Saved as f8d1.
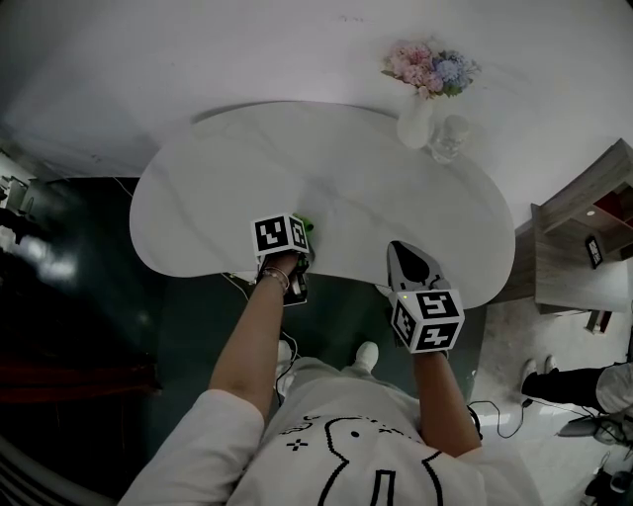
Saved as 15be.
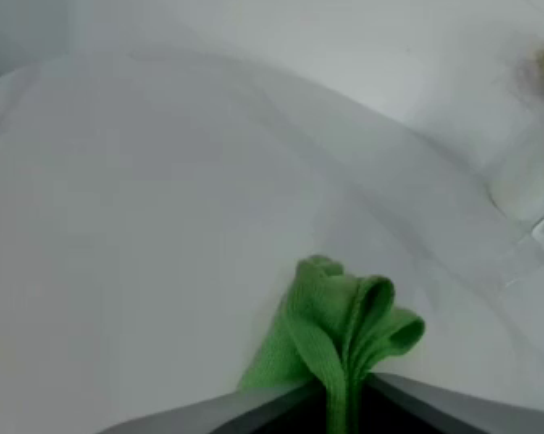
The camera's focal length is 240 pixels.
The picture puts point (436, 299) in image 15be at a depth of 150 millimetres.
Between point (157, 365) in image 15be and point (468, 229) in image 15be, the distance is 313 millimetres.
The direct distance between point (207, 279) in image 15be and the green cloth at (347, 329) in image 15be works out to 86 millimetres.
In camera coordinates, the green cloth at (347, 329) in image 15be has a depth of 91 millimetres.
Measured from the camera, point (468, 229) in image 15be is 222 millimetres away.
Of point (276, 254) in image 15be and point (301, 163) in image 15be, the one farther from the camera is point (301, 163) in image 15be.
